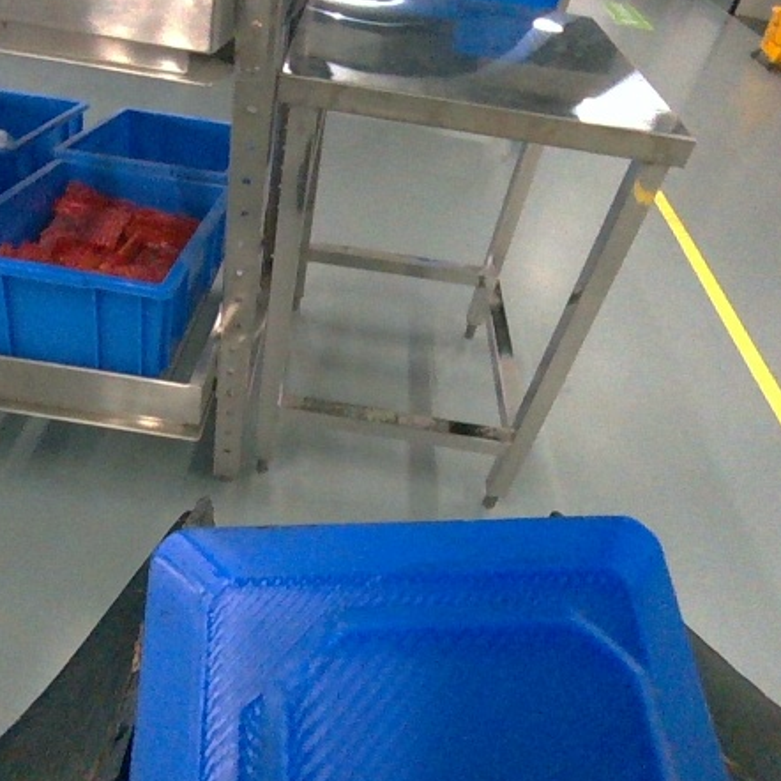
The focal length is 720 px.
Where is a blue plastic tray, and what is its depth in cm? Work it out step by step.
Position in the image: (421, 668)
Endpoints: (145, 653), (691, 653)
Span in the image = 691 - 145 = 546 px
Real span ≈ 4.9 cm
Depth = focal length * real span / span in the image = 720 * 4.9 / 546 = 6.5 cm
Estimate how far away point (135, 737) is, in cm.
6.2
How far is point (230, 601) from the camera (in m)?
0.064
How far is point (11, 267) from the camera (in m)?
0.982
